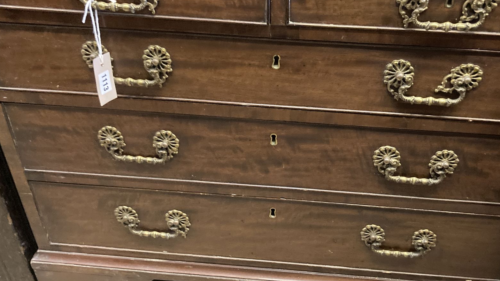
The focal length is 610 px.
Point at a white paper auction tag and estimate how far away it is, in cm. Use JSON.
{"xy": [104, 78], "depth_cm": 86.2}
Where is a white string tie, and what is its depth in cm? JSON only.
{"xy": [95, 20], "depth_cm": 83.7}
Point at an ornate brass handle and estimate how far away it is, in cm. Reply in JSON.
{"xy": [469, 8], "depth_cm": 79.6}
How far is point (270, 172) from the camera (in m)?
0.964
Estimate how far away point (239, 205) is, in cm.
100.5
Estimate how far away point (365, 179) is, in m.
0.953
